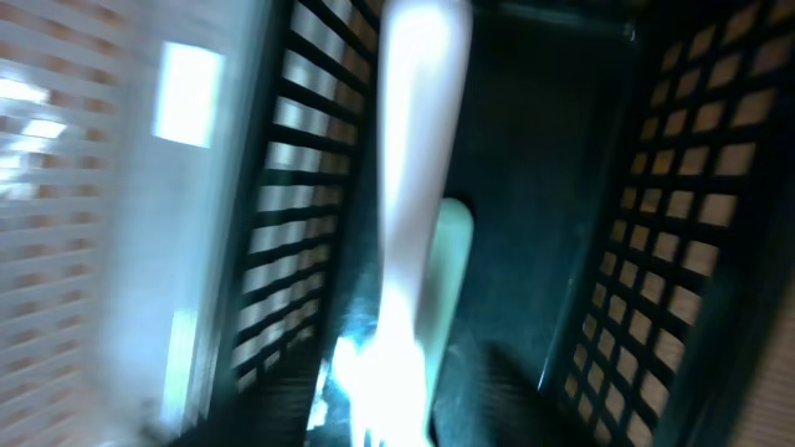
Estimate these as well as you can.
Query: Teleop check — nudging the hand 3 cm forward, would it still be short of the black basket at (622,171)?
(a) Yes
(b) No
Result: (a)
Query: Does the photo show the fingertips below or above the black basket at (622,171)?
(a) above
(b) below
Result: (b)
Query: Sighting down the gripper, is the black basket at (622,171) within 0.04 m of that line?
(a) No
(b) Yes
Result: (a)
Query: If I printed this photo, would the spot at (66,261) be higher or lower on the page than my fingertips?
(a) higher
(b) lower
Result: (a)
